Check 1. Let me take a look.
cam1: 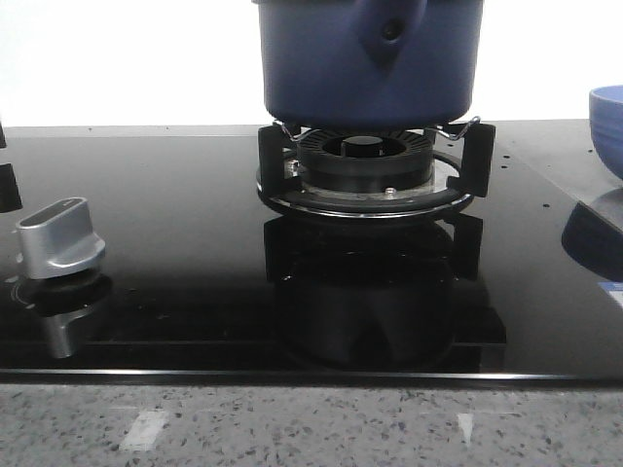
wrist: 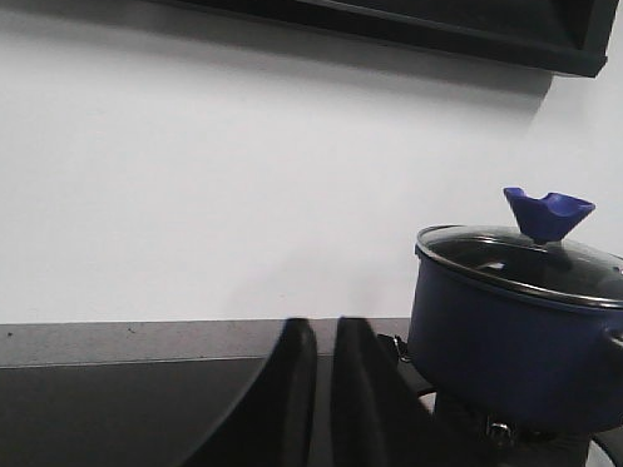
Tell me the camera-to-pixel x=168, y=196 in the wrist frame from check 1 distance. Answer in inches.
23.7

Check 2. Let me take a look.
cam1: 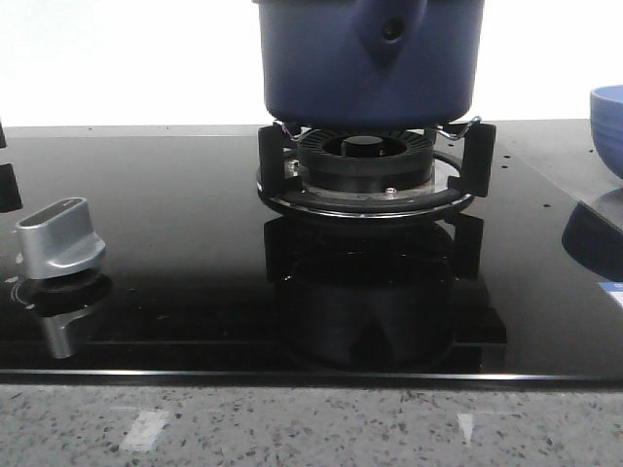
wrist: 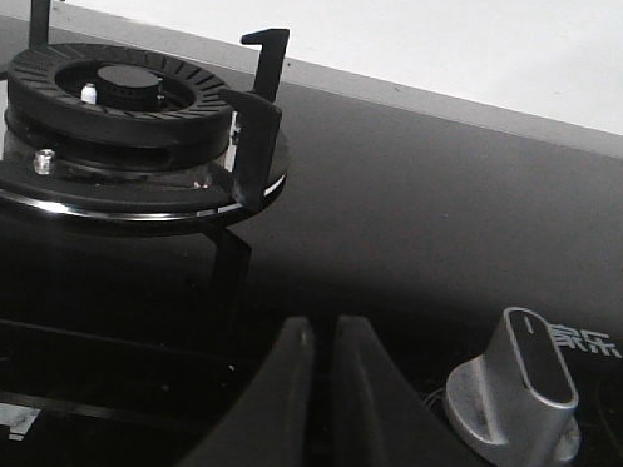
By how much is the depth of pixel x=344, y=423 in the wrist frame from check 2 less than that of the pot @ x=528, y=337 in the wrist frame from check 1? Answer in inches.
10.6

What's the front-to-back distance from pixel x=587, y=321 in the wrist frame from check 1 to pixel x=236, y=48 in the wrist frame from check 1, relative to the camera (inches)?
9.0

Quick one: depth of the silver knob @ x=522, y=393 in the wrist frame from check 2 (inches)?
6.8

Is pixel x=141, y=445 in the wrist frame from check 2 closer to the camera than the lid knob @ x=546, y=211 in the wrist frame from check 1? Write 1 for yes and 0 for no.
1

